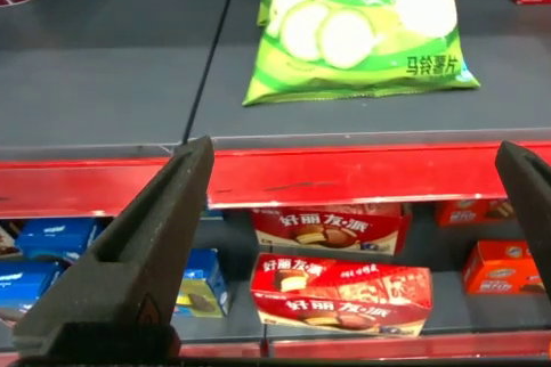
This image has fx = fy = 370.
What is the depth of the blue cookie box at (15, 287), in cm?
50.2
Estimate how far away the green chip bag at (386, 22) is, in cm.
25.8
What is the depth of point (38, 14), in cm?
37.4
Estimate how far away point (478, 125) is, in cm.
26.2
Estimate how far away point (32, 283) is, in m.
0.482
